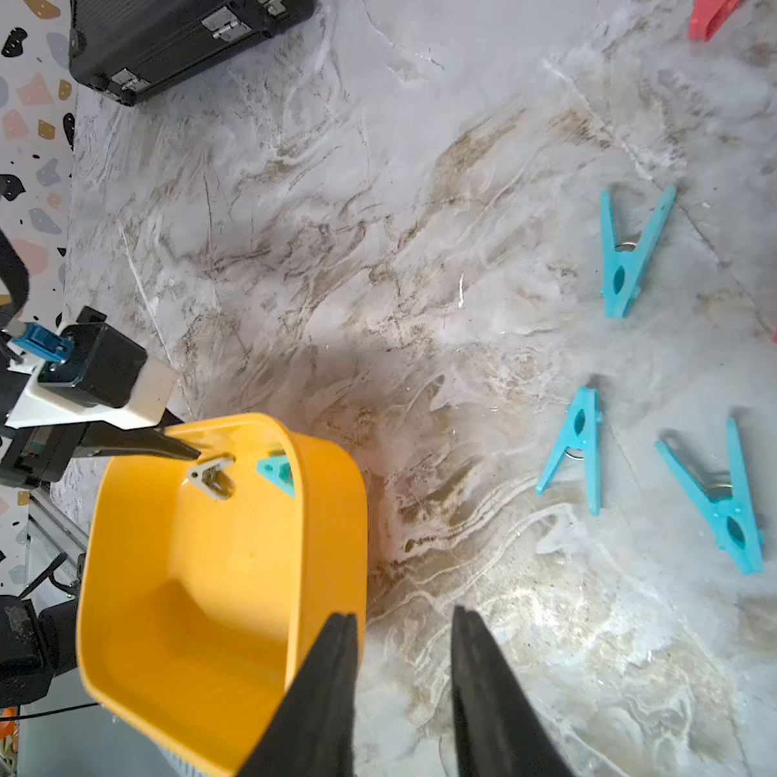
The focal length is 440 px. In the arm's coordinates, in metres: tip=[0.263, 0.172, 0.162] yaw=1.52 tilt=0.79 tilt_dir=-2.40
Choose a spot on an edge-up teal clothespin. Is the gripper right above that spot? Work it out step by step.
Edge-up teal clothespin: at (623, 263)
Where the gripper would land: (583, 512)
Gap right in the picture: about 0.022 m
Gap up in the picture: about 0.109 m
Picture right, in the arm's axes = (cos(yaw), sin(yaw)) = (cos(1.52), sin(1.52)) = (0.051, 0.999)
Picture up, in the arm's axes = (-sin(yaw), cos(yaw)) = (-0.999, 0.051)
Move = gap right * picture right + gap up * picture up = 0.022 * (0.051, 0.999) + 0.109 * (-0.999, 0.051) = (-0.108, 0.028) m
New position = tip + move = (0.263, 0.172) + (-0.108, 0.028) = (0.155, 0.200) m
Distance to move = sqrt((-0.108)^2 + 0.028^2) = 0.112 m
Lined up (within 0.02 m)? 0.112 >= 0.02, so no
